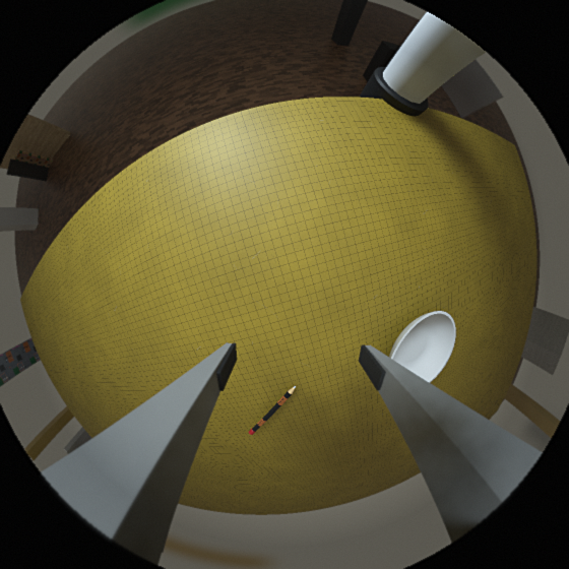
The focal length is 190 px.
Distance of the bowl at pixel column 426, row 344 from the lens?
7.9 inches
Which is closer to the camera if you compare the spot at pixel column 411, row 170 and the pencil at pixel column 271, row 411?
the spot at pixel column 411, row 170
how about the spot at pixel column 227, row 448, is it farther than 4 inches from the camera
yes
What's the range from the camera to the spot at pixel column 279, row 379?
8.0 inches
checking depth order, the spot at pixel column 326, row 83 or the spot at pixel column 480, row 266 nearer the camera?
the spot at pixel column 480, row 266
